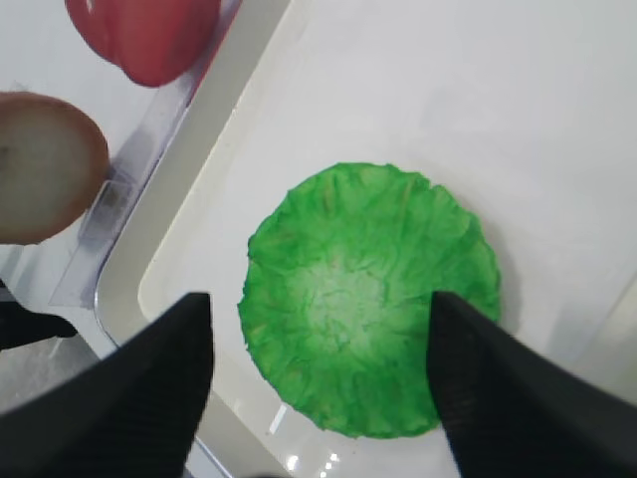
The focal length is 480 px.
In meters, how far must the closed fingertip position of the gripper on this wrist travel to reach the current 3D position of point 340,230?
0.061

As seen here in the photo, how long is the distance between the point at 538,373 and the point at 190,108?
247mm

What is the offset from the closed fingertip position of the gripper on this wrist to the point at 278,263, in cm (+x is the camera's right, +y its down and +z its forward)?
(-1.6, -1.0, 6.5)

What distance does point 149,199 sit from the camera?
0.293 metres

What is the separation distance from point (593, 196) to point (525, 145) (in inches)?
1.39

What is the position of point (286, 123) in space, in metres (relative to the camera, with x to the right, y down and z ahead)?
(-0.020, -0.057, 0.276)

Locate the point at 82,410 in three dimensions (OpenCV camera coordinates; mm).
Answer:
(-34, 26, 69)

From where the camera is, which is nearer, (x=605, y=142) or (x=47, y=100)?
(x=605, y=142)

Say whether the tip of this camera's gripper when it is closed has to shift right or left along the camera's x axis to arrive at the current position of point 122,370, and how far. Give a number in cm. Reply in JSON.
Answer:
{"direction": "left", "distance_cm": 3.3}

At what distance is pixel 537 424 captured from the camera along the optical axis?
67 mm

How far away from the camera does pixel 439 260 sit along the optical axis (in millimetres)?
166

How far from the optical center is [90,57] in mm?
367

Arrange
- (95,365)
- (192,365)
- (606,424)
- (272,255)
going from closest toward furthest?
1. (606,424)
2. (95,365)
3. (192,365)
4. (272,255)

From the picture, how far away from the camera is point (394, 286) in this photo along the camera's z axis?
0.551 ft

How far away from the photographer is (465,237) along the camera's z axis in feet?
0.546

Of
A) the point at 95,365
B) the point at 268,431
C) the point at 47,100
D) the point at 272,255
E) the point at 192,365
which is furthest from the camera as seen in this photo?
the point at 47,100

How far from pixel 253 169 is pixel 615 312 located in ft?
0.629

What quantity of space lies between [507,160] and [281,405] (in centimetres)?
16.7

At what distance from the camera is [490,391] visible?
0.277ft

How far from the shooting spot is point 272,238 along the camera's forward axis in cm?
18.9

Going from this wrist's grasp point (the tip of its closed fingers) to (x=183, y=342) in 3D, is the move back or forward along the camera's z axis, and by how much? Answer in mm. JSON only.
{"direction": "back", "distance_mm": 24}

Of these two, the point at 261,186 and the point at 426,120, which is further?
the point at 261,186

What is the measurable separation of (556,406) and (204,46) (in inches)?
11.33

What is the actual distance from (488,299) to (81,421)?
13.2 cm

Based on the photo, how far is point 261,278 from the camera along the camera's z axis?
0.623 ft

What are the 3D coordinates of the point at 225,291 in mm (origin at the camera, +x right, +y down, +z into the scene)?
(-56, 39, 283)

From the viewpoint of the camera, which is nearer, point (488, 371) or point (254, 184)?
point (488, 371)
